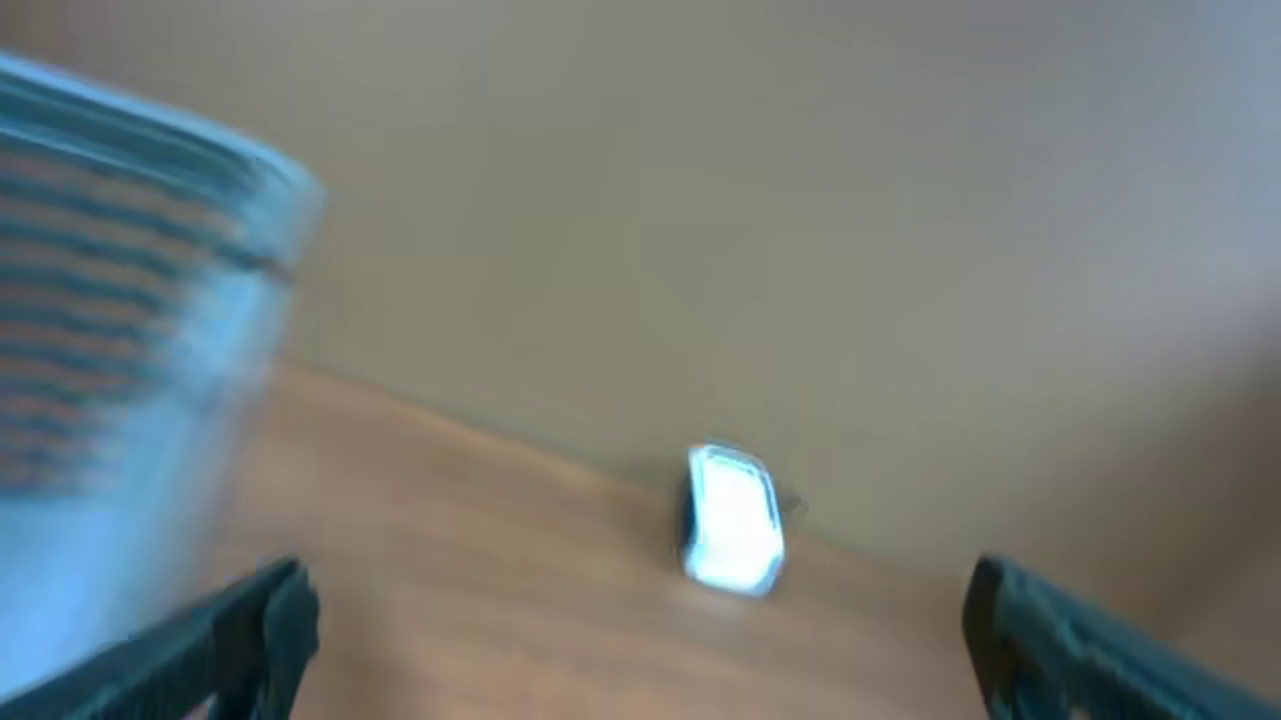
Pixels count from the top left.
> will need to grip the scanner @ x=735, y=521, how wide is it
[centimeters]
9.8
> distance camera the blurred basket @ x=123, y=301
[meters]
0.357
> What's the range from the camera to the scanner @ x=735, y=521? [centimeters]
63.9
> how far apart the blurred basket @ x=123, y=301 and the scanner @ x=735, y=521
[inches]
20.1
